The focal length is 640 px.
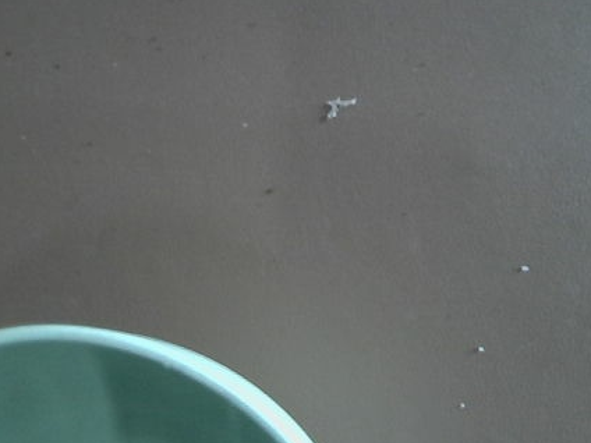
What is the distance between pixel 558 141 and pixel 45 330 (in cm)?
13.4

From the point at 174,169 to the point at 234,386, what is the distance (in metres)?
0.072

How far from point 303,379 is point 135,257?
0.195 ft

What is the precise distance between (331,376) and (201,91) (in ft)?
0.291

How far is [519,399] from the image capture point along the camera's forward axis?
0.553ft

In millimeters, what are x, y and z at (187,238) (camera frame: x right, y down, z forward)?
(-31, 5, 185)

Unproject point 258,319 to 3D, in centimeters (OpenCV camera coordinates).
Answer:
(-1.0, 2.8, 18.1)

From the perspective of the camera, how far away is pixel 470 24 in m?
0.174

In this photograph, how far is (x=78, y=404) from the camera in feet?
0.535

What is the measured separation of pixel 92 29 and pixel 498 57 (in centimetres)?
11.7

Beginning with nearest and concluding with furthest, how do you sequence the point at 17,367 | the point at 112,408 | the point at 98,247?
the point at 17,367, the point at 112,408, the point at 98,247

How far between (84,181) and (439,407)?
0.391 feet

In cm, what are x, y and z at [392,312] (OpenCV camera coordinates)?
(2.6, 2.5, 17.5)

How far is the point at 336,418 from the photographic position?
17.6cm

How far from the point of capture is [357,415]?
0.175m

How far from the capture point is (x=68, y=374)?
15.2cm

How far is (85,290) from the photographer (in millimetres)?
189

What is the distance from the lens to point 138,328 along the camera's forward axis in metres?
0.186

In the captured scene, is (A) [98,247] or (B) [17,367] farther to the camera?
(A) [98,247]

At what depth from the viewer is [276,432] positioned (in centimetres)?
12.9

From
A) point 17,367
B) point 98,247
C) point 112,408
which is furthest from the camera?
point 98,247

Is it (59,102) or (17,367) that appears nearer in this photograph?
(17,367)

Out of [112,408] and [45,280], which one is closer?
[112,408]
